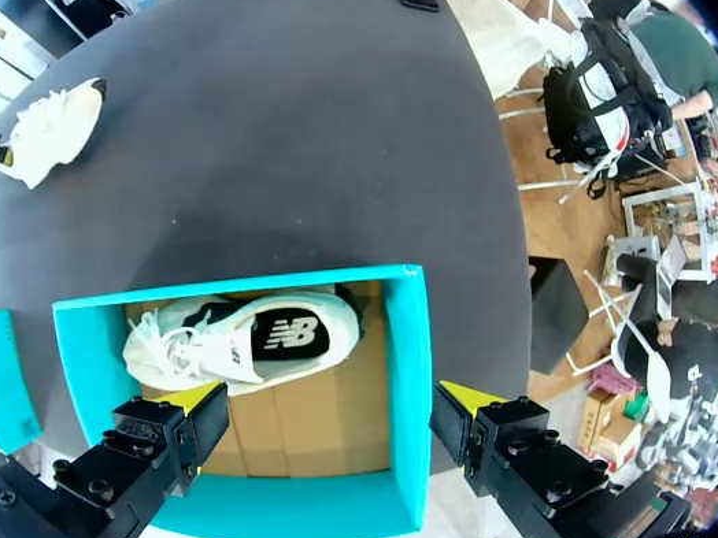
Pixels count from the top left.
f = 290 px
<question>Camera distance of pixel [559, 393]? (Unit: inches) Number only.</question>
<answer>50.8</answer>
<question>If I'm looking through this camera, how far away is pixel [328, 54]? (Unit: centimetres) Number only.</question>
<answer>35.5</answer>
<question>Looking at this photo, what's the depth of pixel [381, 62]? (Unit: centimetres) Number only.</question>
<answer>36.6</answer>
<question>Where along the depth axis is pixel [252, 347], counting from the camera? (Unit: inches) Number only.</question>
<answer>11.4</answer>
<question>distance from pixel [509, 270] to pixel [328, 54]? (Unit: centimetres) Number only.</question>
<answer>42.2</answer>
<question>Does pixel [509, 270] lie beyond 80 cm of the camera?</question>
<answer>No.</answer>
